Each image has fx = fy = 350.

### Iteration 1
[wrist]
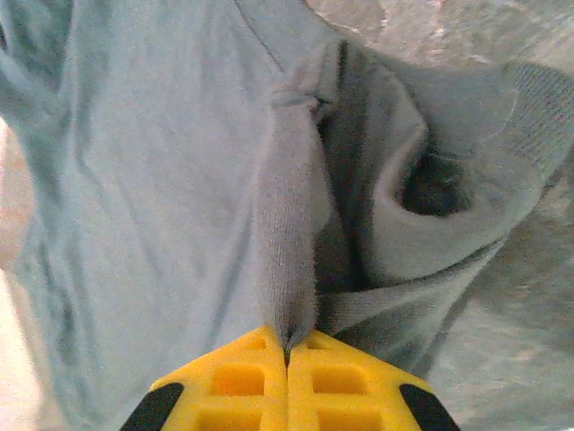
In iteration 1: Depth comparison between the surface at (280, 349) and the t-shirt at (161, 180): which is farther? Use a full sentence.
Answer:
Seen from the camera, of the surface at (280, 349) and the t-shirt at (161, 180) the further one is the t-shirt at (161, 180).

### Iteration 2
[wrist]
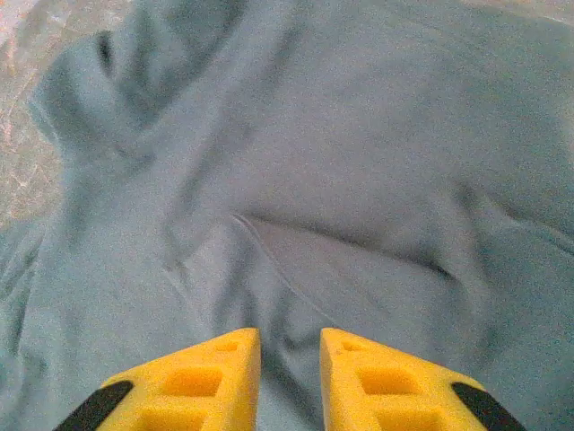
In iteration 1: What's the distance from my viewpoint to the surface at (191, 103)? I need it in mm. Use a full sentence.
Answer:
The surface at (191, 103) sits 201 mm from the camera.
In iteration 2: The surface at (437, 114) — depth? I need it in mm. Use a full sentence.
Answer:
The camera's distance to the surface at (437, 114) comes out to 175 mm.
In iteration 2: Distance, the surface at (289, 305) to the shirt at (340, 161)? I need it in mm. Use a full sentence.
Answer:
The distance of the surface at (289, 305) from the shirt at (340, 161) is about 88 mm.
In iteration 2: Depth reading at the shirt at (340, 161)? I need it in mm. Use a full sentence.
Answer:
The shirt at (340, 161) is at a depth of 195 mm.
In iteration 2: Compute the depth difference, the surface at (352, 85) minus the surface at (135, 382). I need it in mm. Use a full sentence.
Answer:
The front-to-back separation from the surface at (135, 382) back to the surface at (352, 85) is 131 mm.
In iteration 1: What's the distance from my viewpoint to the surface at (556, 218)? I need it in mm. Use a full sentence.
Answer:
The camera's distance to the surface at (556, 218) comes out to 97 mm.
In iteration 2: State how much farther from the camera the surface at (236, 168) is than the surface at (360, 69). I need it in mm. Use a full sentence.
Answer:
The additional distance from the camera to the surface at (236, 168), beyond the surface at (360, 69), is 32 mm.
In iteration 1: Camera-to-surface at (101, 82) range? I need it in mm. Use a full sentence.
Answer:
The distance from the camera to the surface at (101, 82) is 276 mm.
